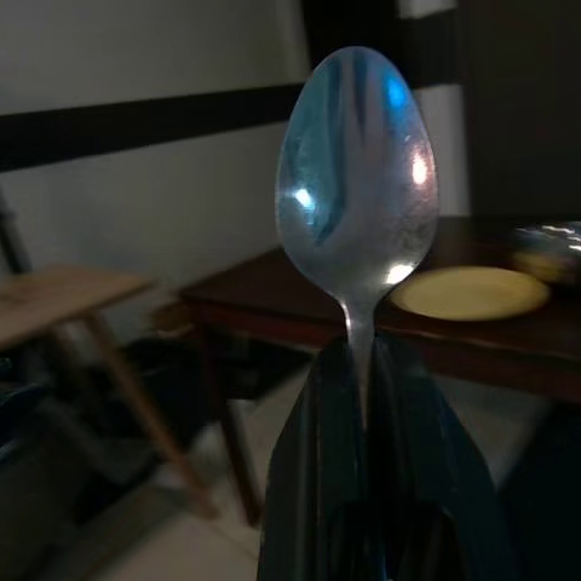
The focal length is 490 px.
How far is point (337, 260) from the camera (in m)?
0.121
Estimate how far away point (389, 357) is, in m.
0.088
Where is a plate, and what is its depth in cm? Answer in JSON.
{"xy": [506, 295], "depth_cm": 73.2}
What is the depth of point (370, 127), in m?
0.113
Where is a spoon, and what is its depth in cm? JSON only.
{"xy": [356, 172], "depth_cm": 11.4}
